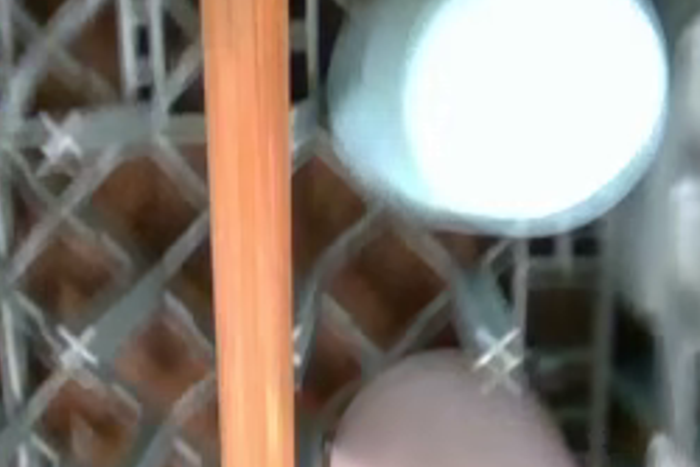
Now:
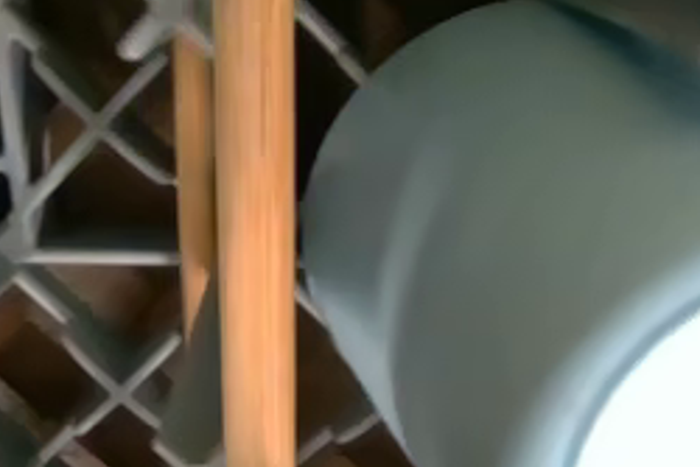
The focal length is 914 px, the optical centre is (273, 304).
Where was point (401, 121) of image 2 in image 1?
[377, 1]
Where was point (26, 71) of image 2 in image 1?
[166, 15]
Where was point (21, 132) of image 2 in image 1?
[162, 50]
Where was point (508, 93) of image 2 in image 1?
out of view
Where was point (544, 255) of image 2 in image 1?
out of view
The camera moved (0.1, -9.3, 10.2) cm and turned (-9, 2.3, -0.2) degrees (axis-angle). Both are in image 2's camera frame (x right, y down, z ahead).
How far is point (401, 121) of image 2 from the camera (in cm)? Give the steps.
Same point in image 1: (377, 1)
Lens distortion: small
With the camera's turn undone = (377, 1) rotated by (9, -2.3, 0.2) degrees = (347, -167)
Shift in y = -167 − 121 = -288 px
Pixels from centre = -167 − 304 = -471 px
Depth = (focal length × move down − pixels from centre × move ahead) ÷ shift = (914 × (-9.3) − (-471) × 10.2) ÷ (-288) = (-8500.2 − (-4804.2)) ÷ (-288) = -3696 ÷ (-288) = 12.8 cm
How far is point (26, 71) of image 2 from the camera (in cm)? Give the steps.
Same point in image 1: (166, 15)
Lens distortion: small
With the camera's turn undone = (166, 15) rotated by (9, -2.3, 0.2) degrees = (122, -155)
Shift in y = -155 − 71 = -226 px
Pixels from centre = -155 − 304 = -459 px
Depth = (focal length × move down − pixels from centre × move ahead) ÷ shift = (914 × (-9.3) − (-459) × 10.2) ÷ (-226) = (-8500.2 − (-4681.8)) ÷ (-226) = -3818.4 ÷ (-226) = 16.9 cm
